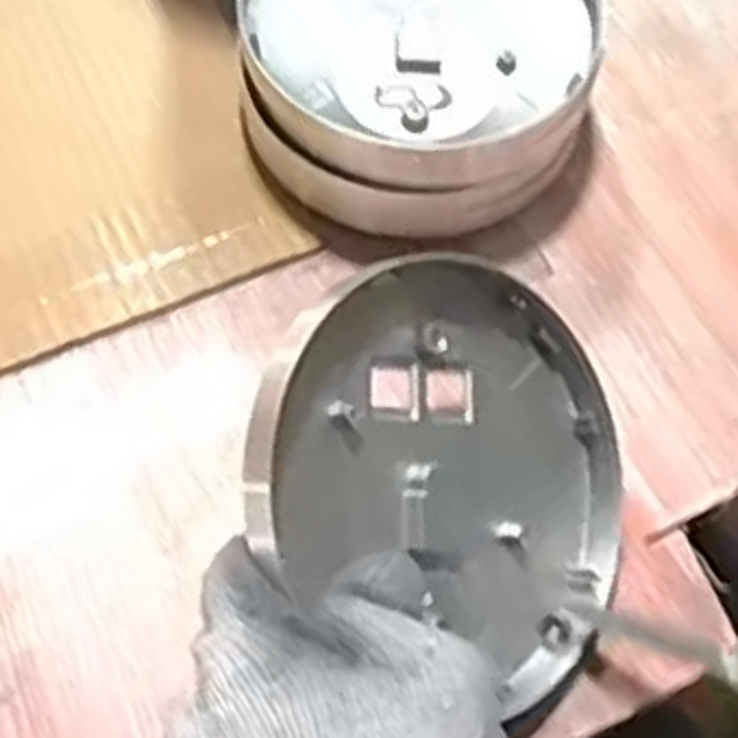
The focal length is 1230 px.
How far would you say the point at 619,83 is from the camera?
0.518 m

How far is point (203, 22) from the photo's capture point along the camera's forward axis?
0.517m

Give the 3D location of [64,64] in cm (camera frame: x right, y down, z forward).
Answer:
(-13.1, -13.1, 51.1)

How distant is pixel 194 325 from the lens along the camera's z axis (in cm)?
45.9

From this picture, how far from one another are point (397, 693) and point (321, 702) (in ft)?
0.066

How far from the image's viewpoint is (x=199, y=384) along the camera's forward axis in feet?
1.474

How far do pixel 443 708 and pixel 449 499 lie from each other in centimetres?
8.6

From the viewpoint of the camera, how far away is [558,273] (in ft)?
1.570

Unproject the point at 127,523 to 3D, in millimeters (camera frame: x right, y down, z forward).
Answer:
(-83, 52, 427)

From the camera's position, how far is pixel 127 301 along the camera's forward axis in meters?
0.459

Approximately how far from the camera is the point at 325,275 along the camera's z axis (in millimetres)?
474

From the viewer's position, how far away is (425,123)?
44.9cm

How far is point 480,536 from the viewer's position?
411mm

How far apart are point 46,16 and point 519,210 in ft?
0.741

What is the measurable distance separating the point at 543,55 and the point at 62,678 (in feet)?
0.910

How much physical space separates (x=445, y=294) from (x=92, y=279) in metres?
0.138

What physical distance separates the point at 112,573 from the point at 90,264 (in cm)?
11.8

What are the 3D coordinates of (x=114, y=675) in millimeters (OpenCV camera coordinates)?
(-82, 97, 405)
